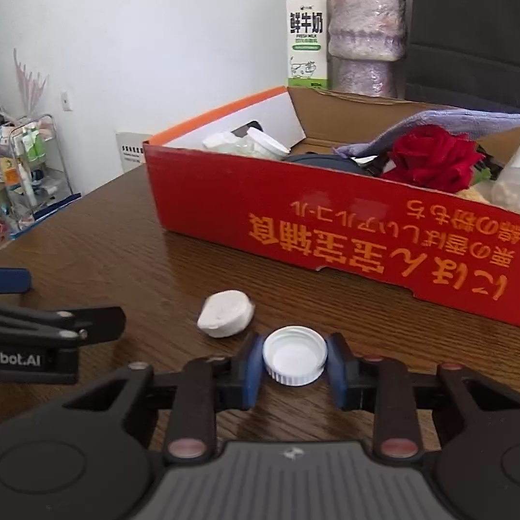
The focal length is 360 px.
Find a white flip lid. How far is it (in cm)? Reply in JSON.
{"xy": [226, 313], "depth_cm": 18.4}
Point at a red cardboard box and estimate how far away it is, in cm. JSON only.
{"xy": [391, 241], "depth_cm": 18.6}
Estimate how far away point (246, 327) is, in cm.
19.3
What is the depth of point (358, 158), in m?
0.273
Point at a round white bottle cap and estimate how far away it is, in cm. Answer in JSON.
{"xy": [294, 354], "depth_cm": 14.9}
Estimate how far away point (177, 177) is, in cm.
22.8
